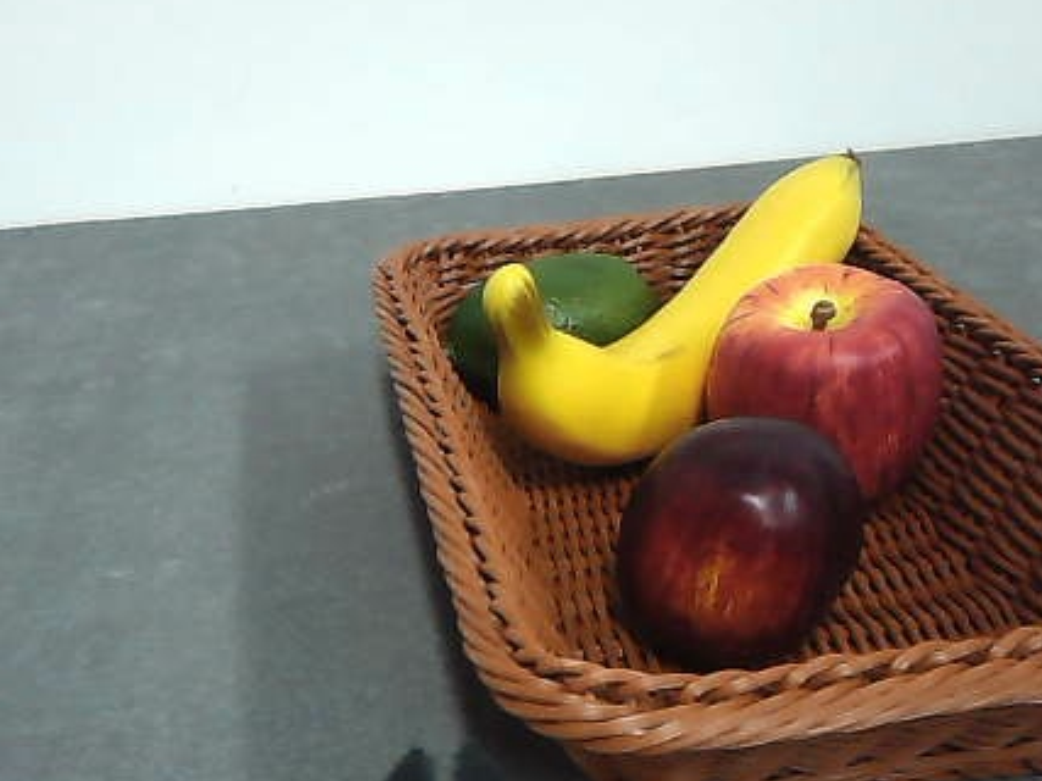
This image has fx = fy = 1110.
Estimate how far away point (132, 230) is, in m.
0.666
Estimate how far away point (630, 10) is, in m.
0.667
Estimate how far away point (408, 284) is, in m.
0.416
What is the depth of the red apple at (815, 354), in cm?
33.0
